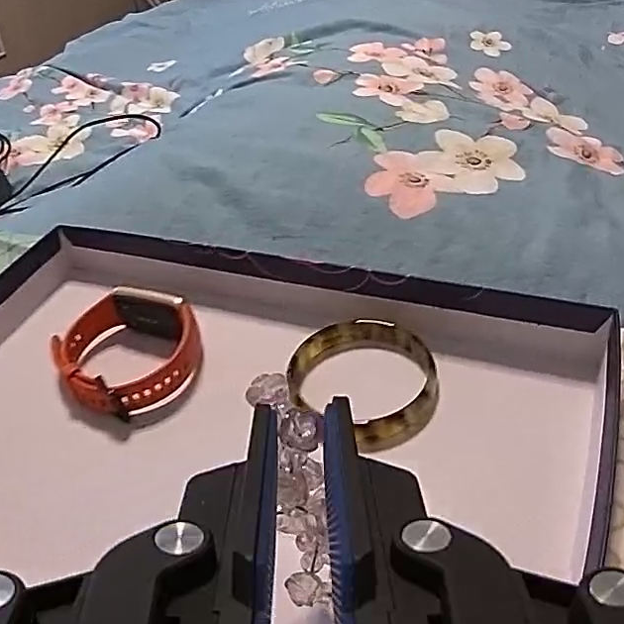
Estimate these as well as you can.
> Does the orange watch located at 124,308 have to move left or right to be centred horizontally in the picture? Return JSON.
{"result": "right"}
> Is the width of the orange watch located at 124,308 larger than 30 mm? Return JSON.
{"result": true}
